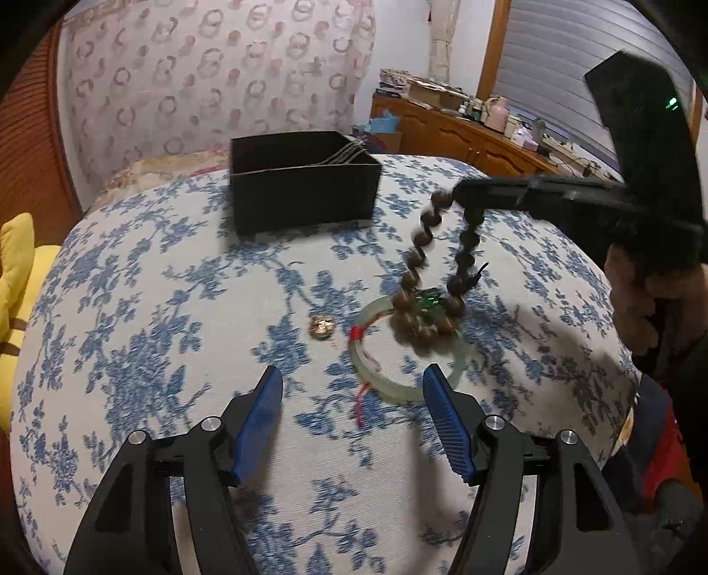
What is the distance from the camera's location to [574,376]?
6.06 inches

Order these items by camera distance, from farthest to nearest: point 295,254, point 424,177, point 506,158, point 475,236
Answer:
point 506,158
point 424,177
point 295,254
point 475,236

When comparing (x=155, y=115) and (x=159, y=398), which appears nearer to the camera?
(x=159, y=398)

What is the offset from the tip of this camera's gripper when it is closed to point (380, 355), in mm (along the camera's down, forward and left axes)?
(-4, 23, -16)

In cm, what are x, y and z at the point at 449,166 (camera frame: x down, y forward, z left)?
(-23.7, 41.9, -16.9)

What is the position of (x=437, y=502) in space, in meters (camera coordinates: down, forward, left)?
(0.096, 0.099, -0.040)

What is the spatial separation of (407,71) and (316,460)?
8.589ft

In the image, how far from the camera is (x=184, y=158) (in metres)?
0.994

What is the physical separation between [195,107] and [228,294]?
78.39 inches

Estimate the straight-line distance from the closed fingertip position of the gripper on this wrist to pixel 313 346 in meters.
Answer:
0.033

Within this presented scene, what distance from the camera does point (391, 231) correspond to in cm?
24.2

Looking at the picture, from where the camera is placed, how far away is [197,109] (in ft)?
4.241

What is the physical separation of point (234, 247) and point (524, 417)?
9.56 inches

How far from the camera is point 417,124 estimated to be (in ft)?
5.076

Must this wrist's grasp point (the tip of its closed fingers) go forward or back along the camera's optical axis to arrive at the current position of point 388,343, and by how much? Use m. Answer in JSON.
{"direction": "forward", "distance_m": 0.029}

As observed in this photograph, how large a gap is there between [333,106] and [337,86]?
0.172m

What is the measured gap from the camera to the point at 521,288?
21.3 cm

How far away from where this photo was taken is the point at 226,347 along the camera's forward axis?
0.143m

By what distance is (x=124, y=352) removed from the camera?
0.126m

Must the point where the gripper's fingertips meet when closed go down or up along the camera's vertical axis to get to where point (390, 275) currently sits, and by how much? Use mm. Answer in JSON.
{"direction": "up", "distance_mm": 54}

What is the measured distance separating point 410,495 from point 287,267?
16.5cm

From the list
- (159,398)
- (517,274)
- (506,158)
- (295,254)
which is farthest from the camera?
(506,158)

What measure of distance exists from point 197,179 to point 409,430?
14.23 inches

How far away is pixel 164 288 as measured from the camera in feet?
0.543

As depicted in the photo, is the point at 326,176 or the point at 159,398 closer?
the point at 159,398

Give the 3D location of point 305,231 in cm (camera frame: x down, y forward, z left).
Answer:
(-6.0, 22.7, 4.2)

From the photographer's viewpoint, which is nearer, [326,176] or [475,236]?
[475,236]
